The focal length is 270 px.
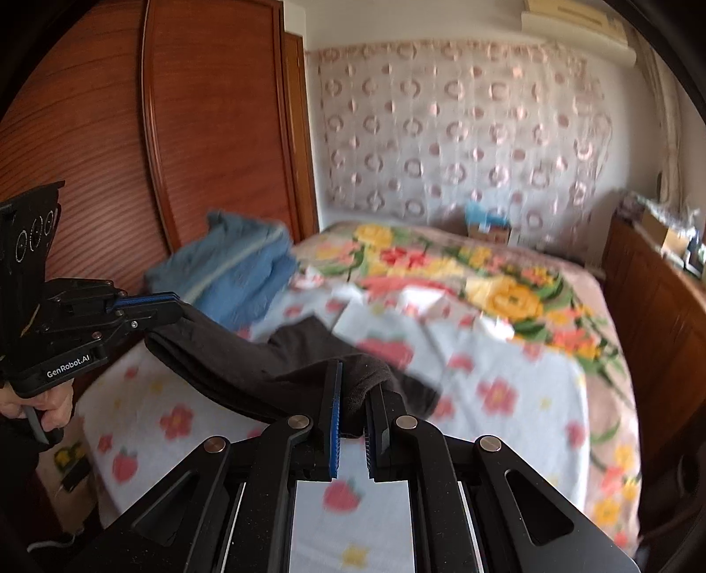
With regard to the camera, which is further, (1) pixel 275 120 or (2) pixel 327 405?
(1) pixel 275 120

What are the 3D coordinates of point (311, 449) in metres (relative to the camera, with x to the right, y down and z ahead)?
(-0.012, 0.043, 0.073)

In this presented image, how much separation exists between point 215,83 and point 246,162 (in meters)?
0.37

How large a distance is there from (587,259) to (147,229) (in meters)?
2.57

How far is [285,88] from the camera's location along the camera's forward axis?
0.99 m

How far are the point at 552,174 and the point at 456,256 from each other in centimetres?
114.8

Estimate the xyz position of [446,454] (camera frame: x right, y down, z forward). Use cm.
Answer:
(2.6, 4.1, 6.3)

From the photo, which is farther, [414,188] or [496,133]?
[414,188]

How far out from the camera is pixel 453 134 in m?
1.58

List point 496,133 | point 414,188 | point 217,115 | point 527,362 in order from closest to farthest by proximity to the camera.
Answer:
point 527,362, point 217,115, point 496,133, point 414,188

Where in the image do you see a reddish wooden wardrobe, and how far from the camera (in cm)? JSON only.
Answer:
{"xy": [212, 132], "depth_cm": 76.7}

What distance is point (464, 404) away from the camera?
26.0 cm

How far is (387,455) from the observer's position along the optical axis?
7.1 centimetres

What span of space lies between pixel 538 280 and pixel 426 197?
1.18m

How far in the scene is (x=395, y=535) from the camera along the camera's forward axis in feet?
0.57

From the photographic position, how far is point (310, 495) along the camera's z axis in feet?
0.70

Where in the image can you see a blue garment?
(238, 273)

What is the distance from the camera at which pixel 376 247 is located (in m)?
1.25

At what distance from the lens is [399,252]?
1.21m
